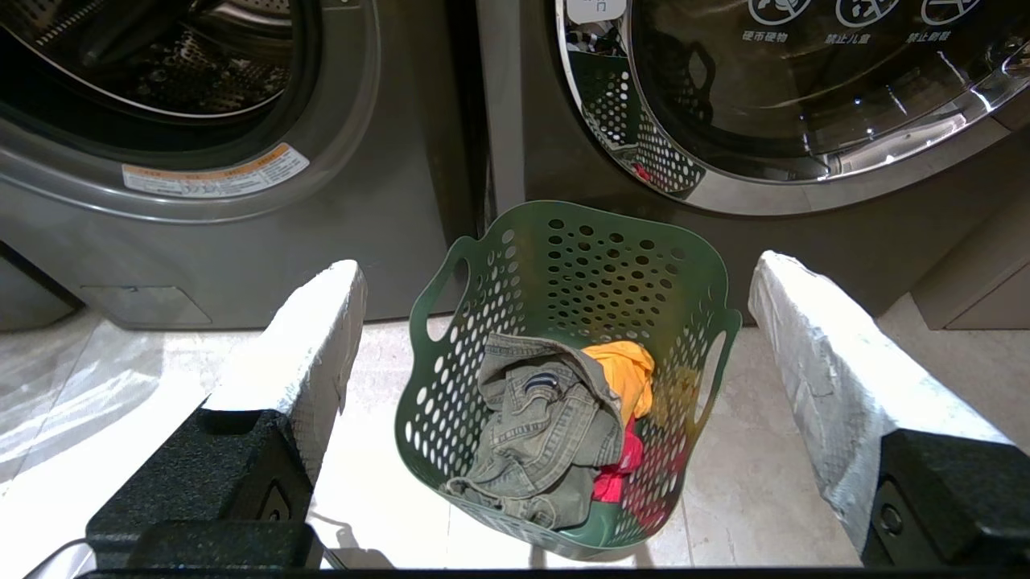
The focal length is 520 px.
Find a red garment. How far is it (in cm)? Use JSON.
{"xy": [602, 483], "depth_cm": 72.6}
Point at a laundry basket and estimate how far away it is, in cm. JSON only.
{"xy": [588, 276], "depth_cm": 75.1}
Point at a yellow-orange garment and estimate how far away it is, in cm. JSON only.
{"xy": [628, 363], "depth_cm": 75.3}
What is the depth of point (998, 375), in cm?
84.0
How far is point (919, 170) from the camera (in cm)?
58.1
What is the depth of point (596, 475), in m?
0.681
